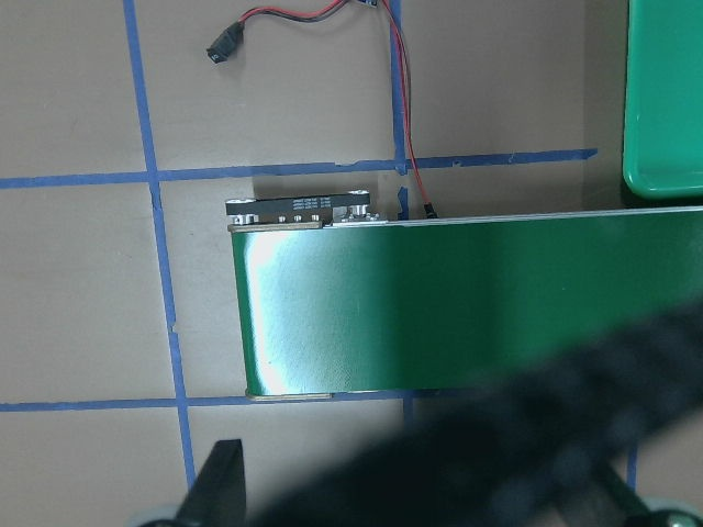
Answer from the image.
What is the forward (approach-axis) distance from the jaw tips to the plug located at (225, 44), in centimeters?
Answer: 31.3
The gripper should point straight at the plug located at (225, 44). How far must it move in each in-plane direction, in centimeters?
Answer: left by 12.8 / up by 21.8
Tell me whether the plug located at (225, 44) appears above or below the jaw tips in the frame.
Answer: above
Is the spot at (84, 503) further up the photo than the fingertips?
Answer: no
